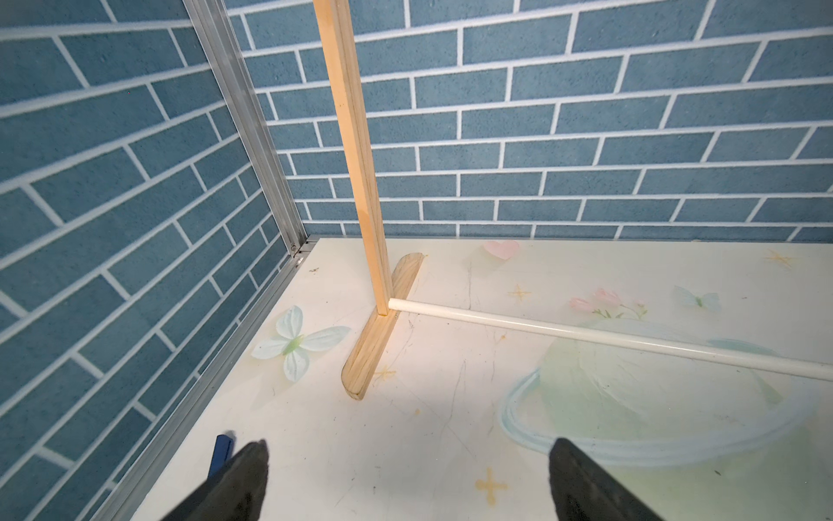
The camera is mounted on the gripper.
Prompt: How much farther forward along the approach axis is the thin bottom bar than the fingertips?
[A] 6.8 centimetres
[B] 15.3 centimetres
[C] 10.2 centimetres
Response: [B] 15.3 centimetres

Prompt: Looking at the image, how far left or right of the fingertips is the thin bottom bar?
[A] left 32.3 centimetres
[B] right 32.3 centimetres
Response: [B] right 32.3 centimetres

